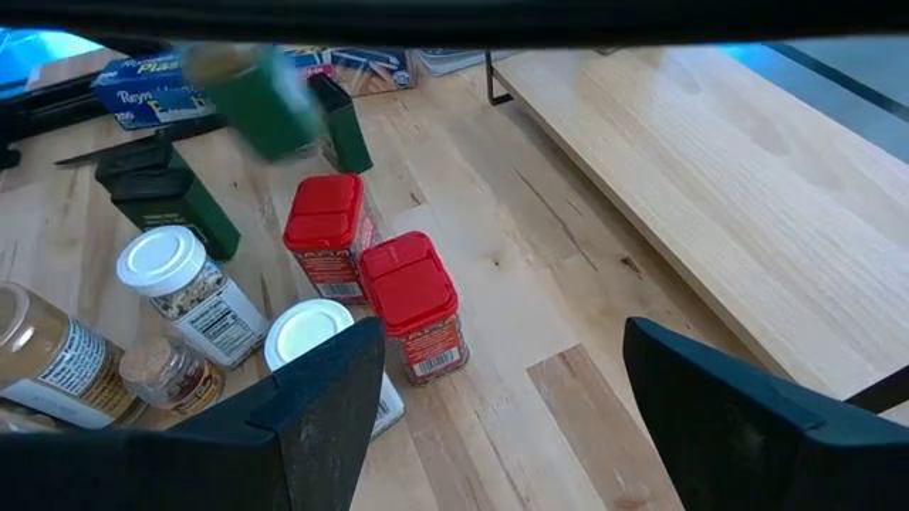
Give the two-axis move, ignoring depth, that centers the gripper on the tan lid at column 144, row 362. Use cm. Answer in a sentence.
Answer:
That's 20 centimetres left and 10 centimetres down.
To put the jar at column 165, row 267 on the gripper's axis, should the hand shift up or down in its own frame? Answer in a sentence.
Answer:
Move down.
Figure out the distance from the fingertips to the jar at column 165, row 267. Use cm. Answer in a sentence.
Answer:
Distance is 23 centimetres.
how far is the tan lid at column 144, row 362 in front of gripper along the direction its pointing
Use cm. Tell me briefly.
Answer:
14 centimetres ahead.
